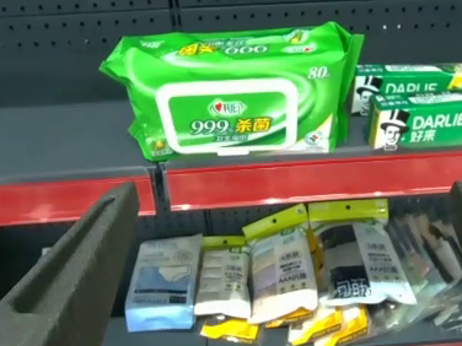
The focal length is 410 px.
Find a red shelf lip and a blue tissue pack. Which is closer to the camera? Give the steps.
Red shelf lip: at (393, 174), depth ≈ 40.2 cm
Blue tissue pack: at (159, 301), depth ≈ 71.7 cm
Comparison: 40.2 < 71.7
Closer to the camera: red shelf lip
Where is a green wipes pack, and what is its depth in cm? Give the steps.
Pixel: (238, 92)
Endpoints: (130, 100), (350, 85)
Apparent span = sqrt((350 - 130)^2 + (100 - 85)^2) = 221 px
Physical span ≈ 18.2 cm
Distance = focal length * physical span / apparent span = 410 * 18.2 / 221 = 33.8 cm
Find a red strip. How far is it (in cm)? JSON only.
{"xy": [36, 203], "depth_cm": 38.3}
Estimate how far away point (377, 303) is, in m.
0.707
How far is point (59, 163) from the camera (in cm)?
39.2
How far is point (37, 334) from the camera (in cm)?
7.4
